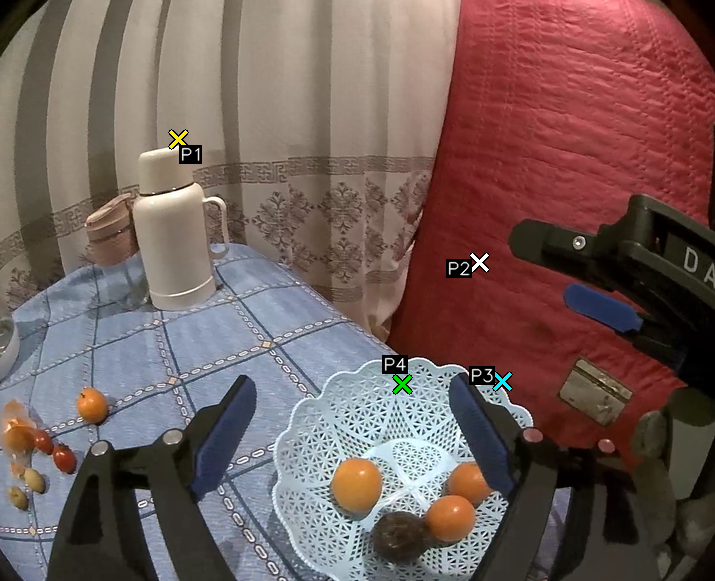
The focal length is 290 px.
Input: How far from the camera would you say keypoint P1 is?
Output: 43.7 cm
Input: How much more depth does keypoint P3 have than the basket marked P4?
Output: 63.5 cm
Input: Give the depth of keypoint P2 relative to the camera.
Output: 93.9 cm
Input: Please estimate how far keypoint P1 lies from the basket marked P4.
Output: 59.3 cm
